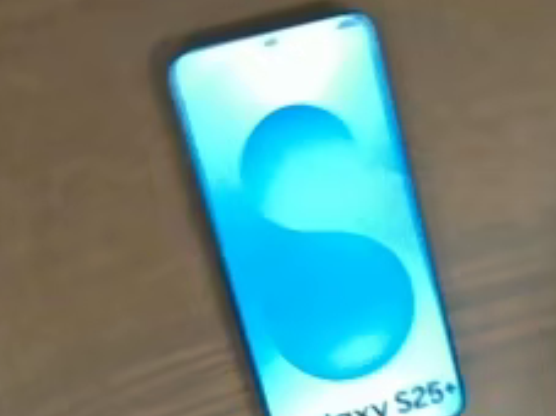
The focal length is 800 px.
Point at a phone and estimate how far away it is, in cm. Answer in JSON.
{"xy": [280, 96], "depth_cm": 28.6}
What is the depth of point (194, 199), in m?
0.29
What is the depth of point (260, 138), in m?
0.29
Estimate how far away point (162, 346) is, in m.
0.29
